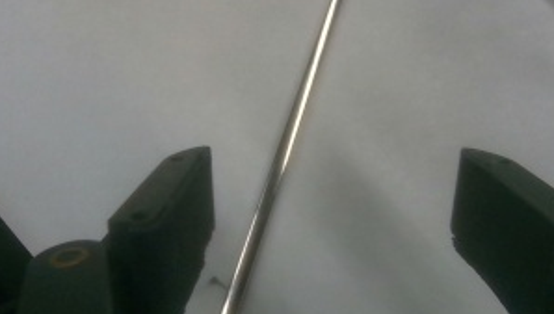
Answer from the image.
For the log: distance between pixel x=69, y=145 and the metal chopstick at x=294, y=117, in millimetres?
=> 86 millimetres
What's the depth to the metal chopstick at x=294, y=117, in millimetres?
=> 152 millimetres
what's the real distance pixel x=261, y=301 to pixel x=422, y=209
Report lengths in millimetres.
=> 69 millimetres
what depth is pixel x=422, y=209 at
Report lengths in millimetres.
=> 148 millimetres
